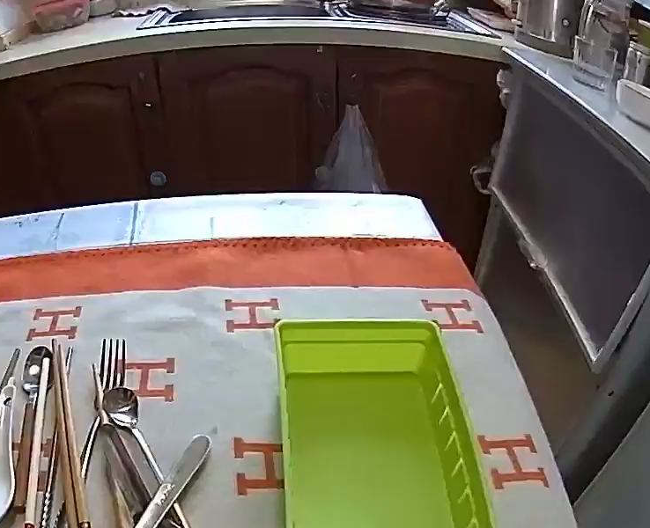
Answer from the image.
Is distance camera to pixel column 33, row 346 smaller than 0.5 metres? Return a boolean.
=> True
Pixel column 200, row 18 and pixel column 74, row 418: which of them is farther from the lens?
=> Of the pair pixel column 200, row 18 and pixel column 74, row 418, the one farther out is pixel column 200, row 18.
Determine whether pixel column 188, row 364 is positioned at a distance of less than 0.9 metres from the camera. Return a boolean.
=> True
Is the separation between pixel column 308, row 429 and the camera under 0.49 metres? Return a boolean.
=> True
